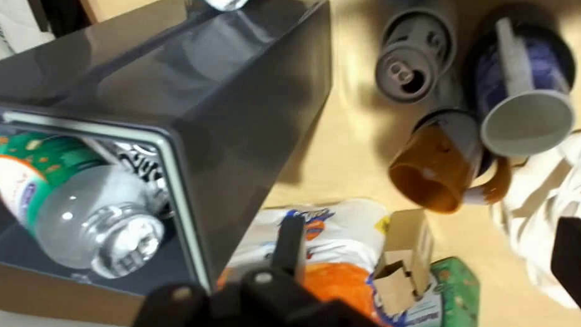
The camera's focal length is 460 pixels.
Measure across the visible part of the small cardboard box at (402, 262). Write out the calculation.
Real size ≈ 15.0 cm
Edge pixels: (398, 313), (408, 210)
Size in the image = √((408 − 398)² + (313 − 210)²) = 103 px
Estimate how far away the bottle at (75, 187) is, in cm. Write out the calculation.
Real size ≈ 7.3 cm
Edge pixels: (39, 244), (97, 154)
Size in the image = √((97 − 39)² + (244 − 154)²) = 107 px
Depth = focal length × real size ÷ size in the image = 460 × 7.3 ÷ 107 = 31.4 cm
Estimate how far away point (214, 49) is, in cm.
37.3
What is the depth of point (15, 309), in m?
1.183
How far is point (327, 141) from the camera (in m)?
0.650
